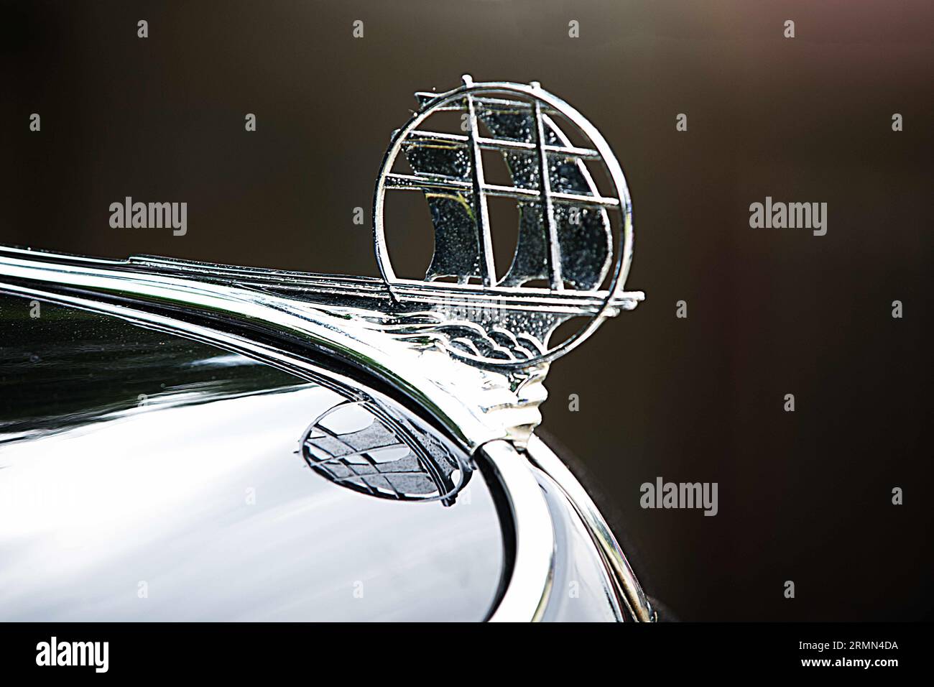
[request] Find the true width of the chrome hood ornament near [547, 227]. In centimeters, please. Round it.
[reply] 9 cm
